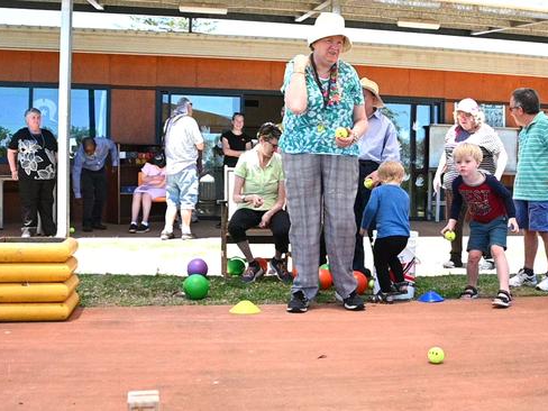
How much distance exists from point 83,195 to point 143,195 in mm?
908

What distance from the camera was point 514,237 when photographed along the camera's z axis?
9828 millimetres

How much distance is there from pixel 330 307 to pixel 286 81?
164 centimetres

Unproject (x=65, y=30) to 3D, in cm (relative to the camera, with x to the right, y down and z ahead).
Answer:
(-253, -213, 855)

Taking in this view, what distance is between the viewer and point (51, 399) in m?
2.91

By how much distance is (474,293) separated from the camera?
5.34 m

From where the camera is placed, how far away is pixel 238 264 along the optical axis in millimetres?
6267

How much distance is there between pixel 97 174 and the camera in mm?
10681

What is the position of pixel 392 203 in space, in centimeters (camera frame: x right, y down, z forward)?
(89, -1, 514)

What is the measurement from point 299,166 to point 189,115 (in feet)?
14.8

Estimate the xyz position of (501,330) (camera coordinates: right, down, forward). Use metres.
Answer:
(1.40, 0.77, 4.19)

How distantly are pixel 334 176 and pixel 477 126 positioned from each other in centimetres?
221

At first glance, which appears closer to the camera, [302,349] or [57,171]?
[302,349]

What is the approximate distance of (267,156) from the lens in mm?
6028

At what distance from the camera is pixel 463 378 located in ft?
10.4

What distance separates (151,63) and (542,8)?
6380mm

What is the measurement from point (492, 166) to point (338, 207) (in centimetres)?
217

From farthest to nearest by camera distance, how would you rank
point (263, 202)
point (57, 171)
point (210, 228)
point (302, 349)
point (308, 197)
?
1. point (210, 228)
2. point (57, 171)
3. point (263, 202)
4. point (308, 197)
5. point (302, 349)

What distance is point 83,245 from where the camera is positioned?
8.47 meters

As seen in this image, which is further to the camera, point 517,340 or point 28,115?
point 28,115

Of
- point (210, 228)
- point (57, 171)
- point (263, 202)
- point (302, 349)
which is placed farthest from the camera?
point (210, 228)

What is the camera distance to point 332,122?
4.78m

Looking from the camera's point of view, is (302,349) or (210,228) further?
(210,228)
